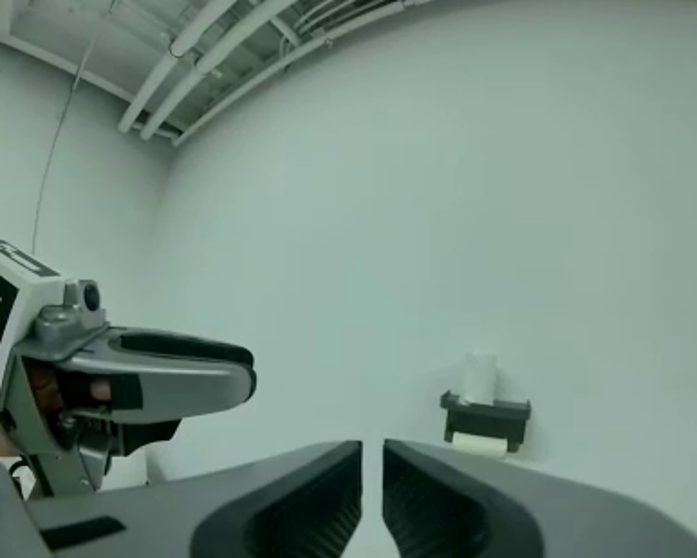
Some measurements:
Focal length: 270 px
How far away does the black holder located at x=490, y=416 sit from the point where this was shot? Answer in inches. Around 15.9 in.
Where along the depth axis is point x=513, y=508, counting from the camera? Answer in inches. 1.8 in.
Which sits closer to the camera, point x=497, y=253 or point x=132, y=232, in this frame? Point x=497, y=253 is closest.
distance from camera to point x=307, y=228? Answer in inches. Its depth is about 34.1 in.
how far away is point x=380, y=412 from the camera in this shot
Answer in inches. 23.6 in from the camera.
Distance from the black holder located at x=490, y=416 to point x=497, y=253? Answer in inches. Close to 13.2 in.
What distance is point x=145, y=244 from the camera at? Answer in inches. Maybe 69.1 in.
